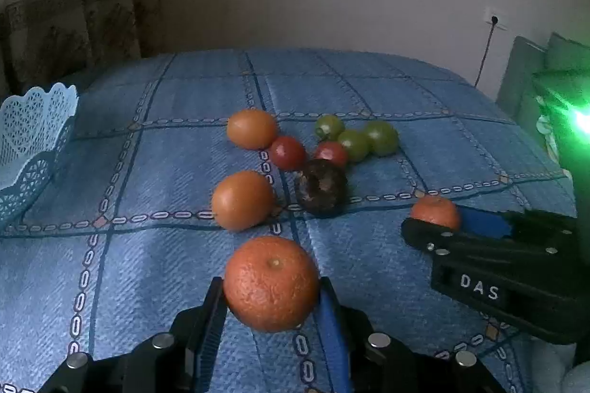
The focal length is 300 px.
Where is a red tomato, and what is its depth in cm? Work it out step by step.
Position in the image: (286, 152)
Opposite edges: (277, 167), (297, 140)
Span in pixels = sqrt((297 - 277)^2 + (167 - 140)^2) = 34 px
Physical span ≈ 2.6 cm
Distance from the camera = focal length * physical span / span in pixels = 300 * 2.6 / 34 = 22.9 cm
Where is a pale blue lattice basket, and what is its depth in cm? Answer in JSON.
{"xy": [29, 135], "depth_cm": 23.9}
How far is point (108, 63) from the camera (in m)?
0.43
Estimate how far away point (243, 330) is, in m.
0.14
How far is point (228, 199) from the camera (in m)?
0.17
